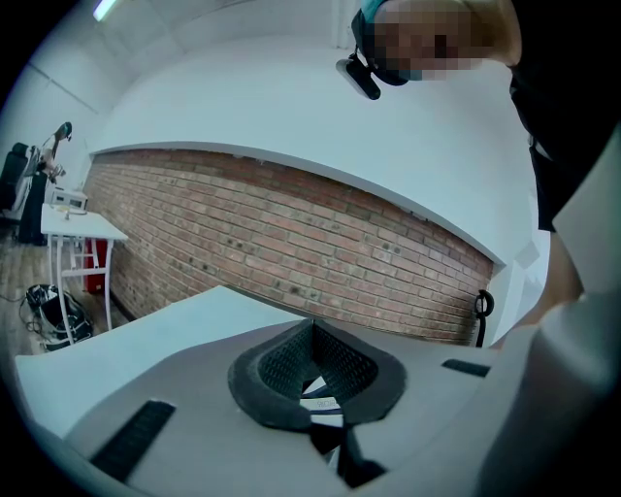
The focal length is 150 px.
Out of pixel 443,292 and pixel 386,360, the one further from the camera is pixel 443,292.
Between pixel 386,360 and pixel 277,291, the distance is 68.5 centimeters.
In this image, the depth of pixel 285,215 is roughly 70.0 centimeters.
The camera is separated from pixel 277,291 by 69.0 centimeters.
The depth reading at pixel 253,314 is 49.9 centimeters.
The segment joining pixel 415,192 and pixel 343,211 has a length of 36.0 centimeters.
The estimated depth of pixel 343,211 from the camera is 70.8 centimeters.
